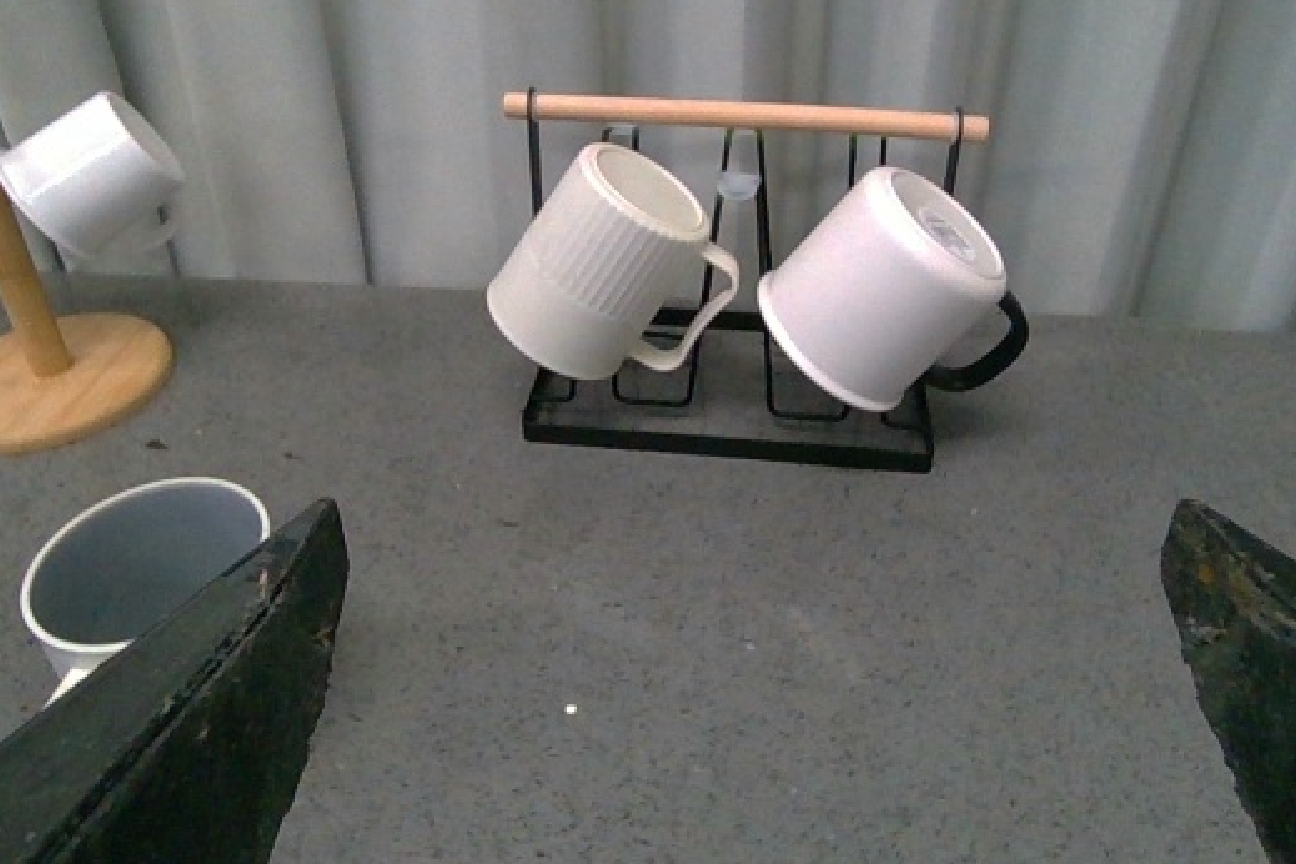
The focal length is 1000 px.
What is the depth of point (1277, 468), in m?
0.54
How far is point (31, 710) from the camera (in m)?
0.41
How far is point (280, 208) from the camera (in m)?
0.68
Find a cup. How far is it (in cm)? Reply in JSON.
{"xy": [610, 245], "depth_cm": 47.0}
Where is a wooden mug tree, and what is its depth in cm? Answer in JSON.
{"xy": [48, 383], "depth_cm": 58.7}
